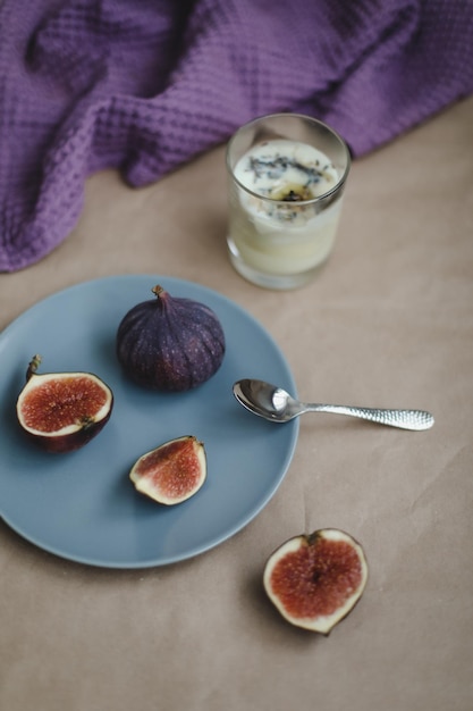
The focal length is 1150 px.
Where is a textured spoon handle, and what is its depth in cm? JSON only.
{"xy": [381, 416], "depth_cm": 66.7}
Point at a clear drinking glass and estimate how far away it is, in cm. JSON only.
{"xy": [284, 198], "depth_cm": 69.9}
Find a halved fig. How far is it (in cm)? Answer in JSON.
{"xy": [317, 578], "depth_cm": 60.2}
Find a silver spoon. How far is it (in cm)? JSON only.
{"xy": [293, 408], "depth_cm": 65.1}
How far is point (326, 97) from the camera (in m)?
0.809
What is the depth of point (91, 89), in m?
0.778
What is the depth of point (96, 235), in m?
0.762
